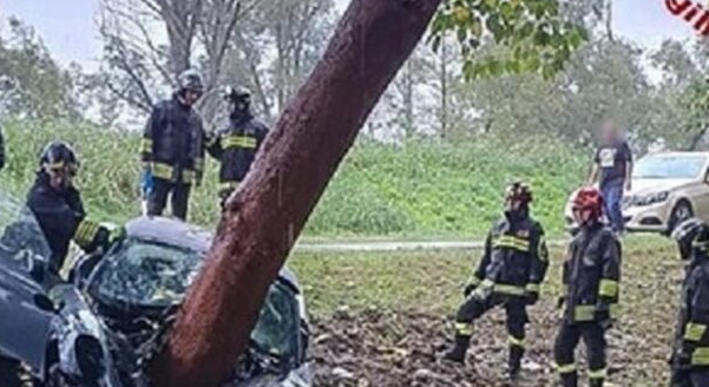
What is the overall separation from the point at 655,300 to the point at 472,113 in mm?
15351

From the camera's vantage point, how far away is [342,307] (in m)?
12.8

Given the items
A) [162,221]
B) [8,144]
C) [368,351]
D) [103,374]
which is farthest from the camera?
[8,144]

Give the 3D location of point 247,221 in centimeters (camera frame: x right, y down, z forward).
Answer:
(-52, 13, 656)

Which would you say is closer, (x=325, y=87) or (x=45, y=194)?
(x=325, y=87)

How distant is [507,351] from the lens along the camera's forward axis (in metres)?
12.0

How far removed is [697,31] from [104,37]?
1495 cm

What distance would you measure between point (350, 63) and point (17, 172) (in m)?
14.0

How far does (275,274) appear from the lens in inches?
261

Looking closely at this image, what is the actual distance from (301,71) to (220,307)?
16366 mm

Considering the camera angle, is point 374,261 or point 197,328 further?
point 374,261

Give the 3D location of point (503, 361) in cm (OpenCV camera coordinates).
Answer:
(128, 146, 1183)

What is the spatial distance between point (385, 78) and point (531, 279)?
15.1 ft

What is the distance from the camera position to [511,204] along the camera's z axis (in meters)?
10.5

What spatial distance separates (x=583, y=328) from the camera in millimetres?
10096

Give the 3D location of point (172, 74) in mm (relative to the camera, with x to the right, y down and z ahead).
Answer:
(-2716, -1775, 20254)

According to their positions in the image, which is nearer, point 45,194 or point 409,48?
point 409,48

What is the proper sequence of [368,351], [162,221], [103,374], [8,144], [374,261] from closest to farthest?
[103,374]
[162,221]
[368,351]
[374,261]
[8,144]

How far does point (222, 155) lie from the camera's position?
11.7 metres

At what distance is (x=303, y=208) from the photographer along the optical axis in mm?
6552

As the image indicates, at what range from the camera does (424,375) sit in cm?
1067

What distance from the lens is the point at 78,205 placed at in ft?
28.2

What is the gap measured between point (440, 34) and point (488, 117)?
22.5 m
